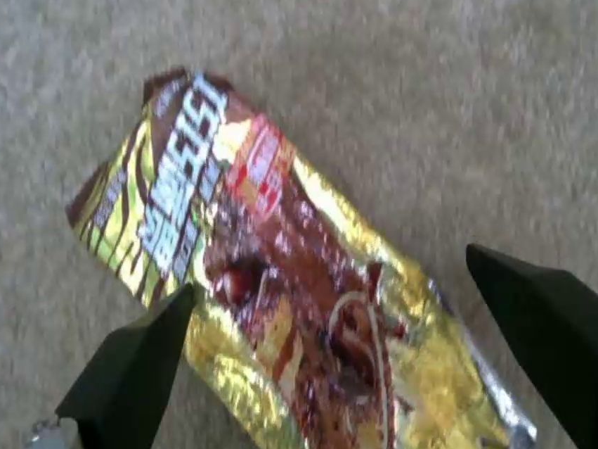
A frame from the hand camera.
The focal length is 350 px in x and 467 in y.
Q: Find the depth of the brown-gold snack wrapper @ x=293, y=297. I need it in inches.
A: approximately 4.6 in
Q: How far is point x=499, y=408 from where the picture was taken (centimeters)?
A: approximately 11.0 cm
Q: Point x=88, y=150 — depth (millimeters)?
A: approximately 139 mm
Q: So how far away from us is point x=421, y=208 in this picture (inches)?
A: approximately 5.1 in
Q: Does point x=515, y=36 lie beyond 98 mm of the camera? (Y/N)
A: Y
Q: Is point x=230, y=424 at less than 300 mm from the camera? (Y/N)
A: Y
